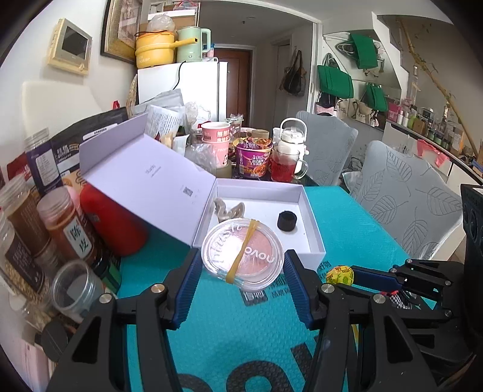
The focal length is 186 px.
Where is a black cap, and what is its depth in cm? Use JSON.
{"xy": [287, 221], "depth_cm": 37.9}
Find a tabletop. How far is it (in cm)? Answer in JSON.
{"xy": [356, 241], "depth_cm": 36.5}
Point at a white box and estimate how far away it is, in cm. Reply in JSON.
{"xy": [311, 241], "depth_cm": 34.9}
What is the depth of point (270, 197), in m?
0.473
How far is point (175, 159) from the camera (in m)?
0.395
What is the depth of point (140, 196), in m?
0.274
